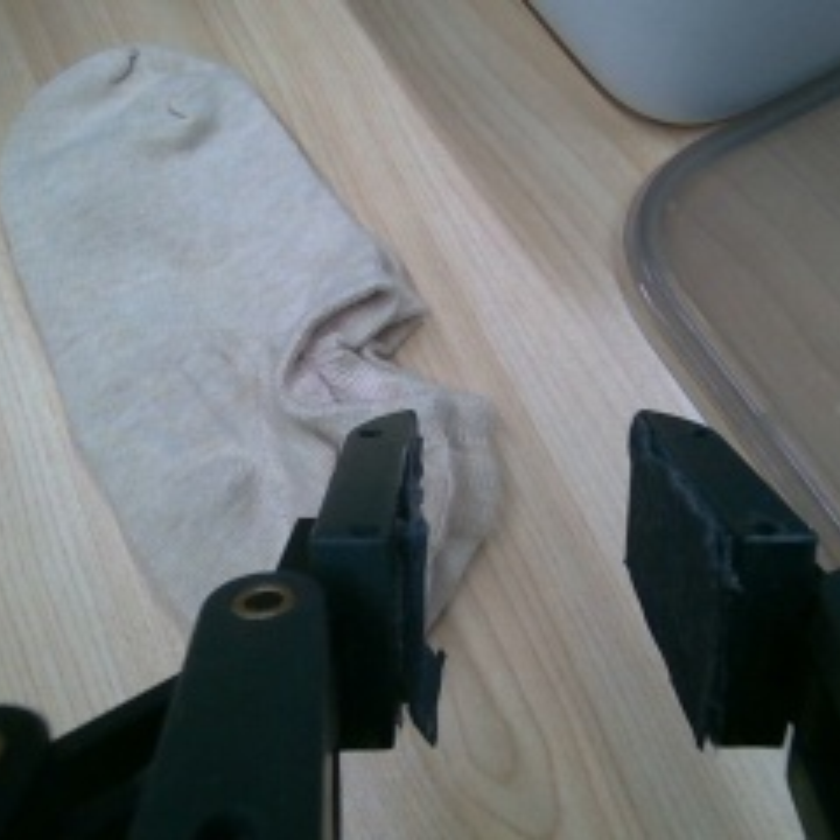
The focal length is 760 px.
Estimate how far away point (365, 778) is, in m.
0.16
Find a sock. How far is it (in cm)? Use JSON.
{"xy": [194, 334], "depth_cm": 19.4}
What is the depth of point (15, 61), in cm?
22.9
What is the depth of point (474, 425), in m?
0.18
